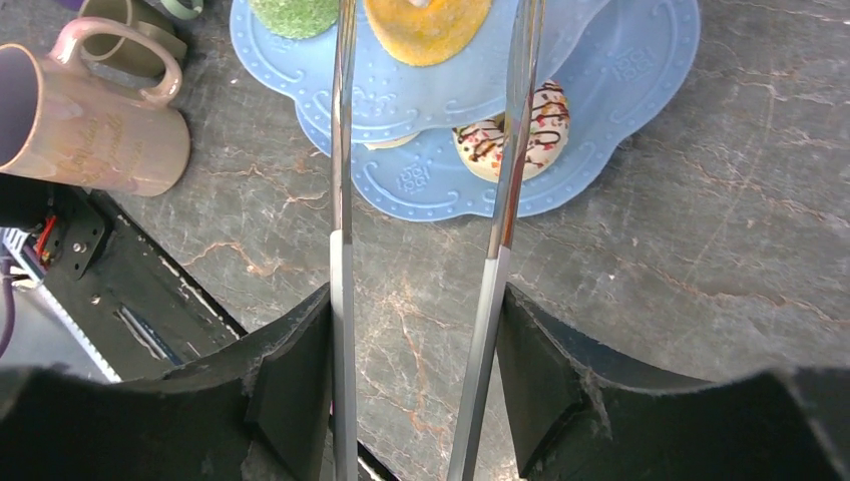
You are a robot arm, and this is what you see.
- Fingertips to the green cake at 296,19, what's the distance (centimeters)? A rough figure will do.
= 15
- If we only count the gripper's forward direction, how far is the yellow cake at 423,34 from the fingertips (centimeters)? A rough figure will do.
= 10
